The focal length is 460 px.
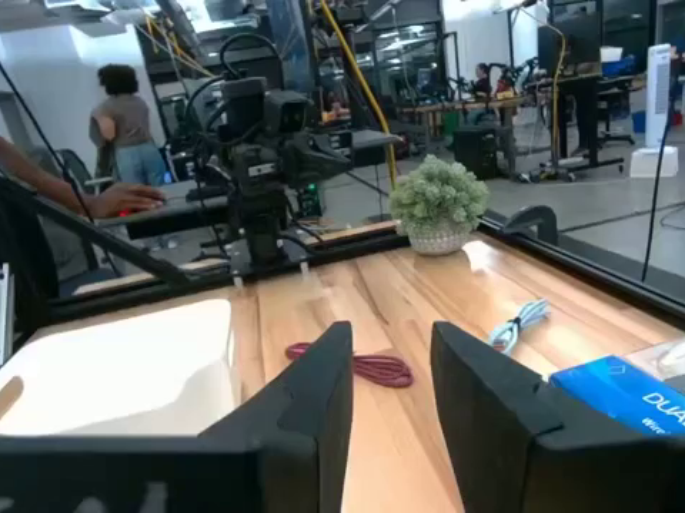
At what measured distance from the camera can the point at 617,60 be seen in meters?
4.599

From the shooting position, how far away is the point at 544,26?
14.159 feet

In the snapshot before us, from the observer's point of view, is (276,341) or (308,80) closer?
(276,341)

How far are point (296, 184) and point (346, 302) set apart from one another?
16.5cm

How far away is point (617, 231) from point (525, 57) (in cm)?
282.2

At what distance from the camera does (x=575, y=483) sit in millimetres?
50

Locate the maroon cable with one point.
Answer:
[378, 372]

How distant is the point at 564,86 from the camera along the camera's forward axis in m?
4.258

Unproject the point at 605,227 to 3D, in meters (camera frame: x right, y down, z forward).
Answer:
(1.770, -0.196, 3.038)

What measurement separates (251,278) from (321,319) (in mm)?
217

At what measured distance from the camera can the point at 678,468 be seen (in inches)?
1.44

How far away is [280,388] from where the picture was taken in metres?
0.070

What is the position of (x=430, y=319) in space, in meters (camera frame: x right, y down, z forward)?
(0.100, 0.072, 0.522)

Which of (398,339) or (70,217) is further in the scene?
(70,217)

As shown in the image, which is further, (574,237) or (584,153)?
(584,153)

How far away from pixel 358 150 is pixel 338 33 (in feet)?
1.053

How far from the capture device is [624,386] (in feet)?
0.875

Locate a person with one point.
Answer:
(129, 121)

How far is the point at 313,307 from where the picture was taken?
609mm
